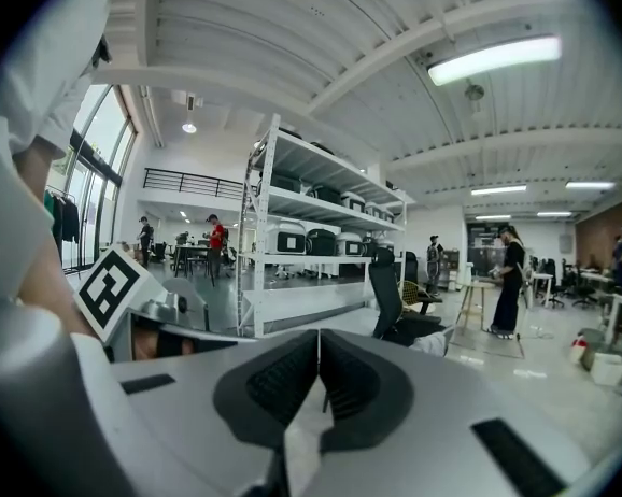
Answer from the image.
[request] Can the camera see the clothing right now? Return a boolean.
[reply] True
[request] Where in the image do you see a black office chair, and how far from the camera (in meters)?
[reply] (390, 292), 1.26 m
